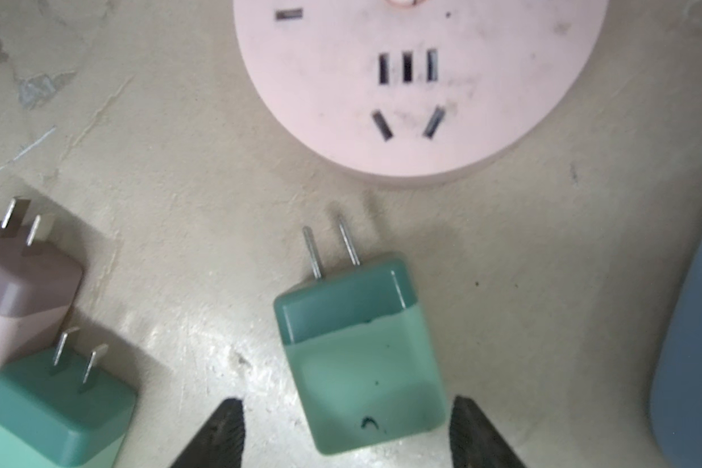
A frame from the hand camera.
I need to move sideways to line up with the round pink power strip, and the move is 0.020 metres to the right.
The gripper's remaining advance to be level with the round pink power strip is 0.047 metres.
The approach depth from the fingertips to the teal plug @ column 56, row 408 is about 0.023 metres.
Relative to the end effector, the teal plug @ column 56, row 408 falls on the left.
To aim directly at the round pink power strip, the end effector must shift, in its own camera frame, up.
